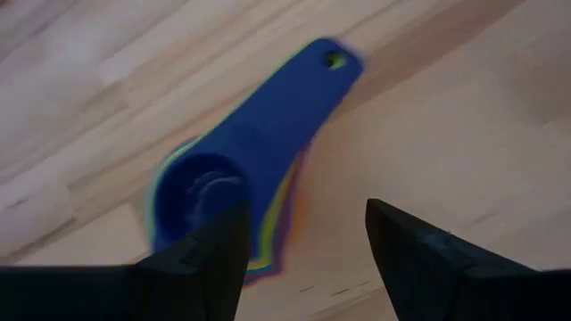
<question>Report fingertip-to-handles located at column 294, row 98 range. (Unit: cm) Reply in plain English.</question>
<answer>Distance from the claw tips to the handles located at column 294, row 98 is estimated at 5 centimeters.</answer>
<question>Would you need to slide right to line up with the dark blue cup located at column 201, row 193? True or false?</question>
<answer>false</answer>
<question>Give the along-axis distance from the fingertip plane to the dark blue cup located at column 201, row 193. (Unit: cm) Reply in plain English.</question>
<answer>For the fingertips to be even with the dark blue cup located at column 201, row 193, the arm must advance 3 centimeters.</answer>
